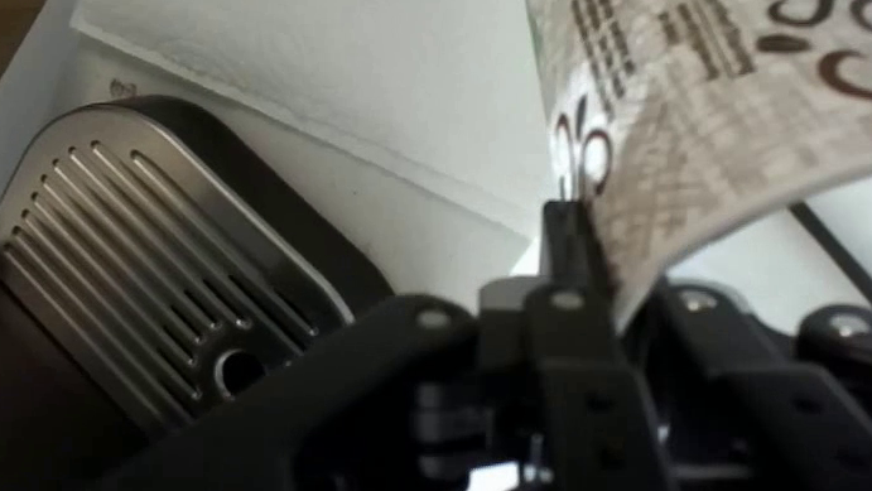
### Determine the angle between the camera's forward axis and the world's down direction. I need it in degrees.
27°.

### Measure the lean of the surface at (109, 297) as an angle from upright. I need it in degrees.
89°.

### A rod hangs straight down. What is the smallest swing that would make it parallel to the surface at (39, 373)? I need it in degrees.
4°.

